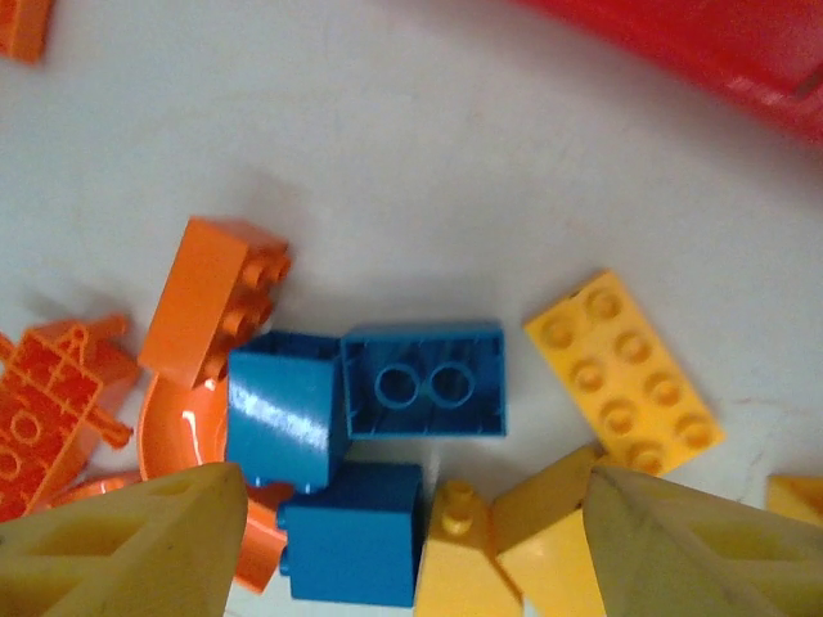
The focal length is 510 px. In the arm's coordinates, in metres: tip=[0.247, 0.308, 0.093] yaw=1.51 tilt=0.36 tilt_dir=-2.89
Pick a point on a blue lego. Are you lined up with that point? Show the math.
Blue lego: at (421, 379)
Where the gripper would land: (437, 395)
Error right in the image ~ -0.004 m
Error up in the image ~ 0.005 m
Image right, in the arm's axes = (cos(yaw), sin(yaw)) = (cos(1.51), sin(1.51)) = (0.061, 0.998)
Image up, in the arm's axes = (-sin(yaw), cos(yaw)) = (-0.998, 0.061)
Move = error right * image right + error up * image up = -0.004 * (0.061, 0.998) + 0.005 * (-0.998, 0.061) = (-0.005, -0.004) m
Target = tip + move = (0.247, 0.308) + (-0.005, -0.004) = (0.242, 0.304) m
Length of the move = sqrt((-0.005)**2 + (-0.004)**2) = 0.006 m
Lined up (within 0.02 m)? 0.006 < 0.02, so yes
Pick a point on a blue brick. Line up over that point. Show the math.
Blue brick: at (287, 436)
Where the gripper would land: (437, 395)
Error right in the image ~ -0.043 m
Error up in the image ~ -0.011 m
Image right, in the arm's axes = (cos(yaw), sin(yaw)) = (cos(1.51), sin(1.51)) = (0.061, 0.998)
Image up, in the arm's axes = (-sin(yaw), cos(yaw)) = (-0.998, 0.061)
Move = error right * image right + error up * image up = -0.043 * (0.061, 0.998) + (-0.011) * (-0.998, 0.061) = (0.008, -0.044) m
Target = tip + move = (0.247, 0.308) + (0.008, -0.044) = (0.255, 0.264) m
Length of the move = sqrt(0.008**2 + (-0.044)**2) = 0.045 m
Lined up before moving (within 0.02 m)? 0.045 >= 0.02, so no
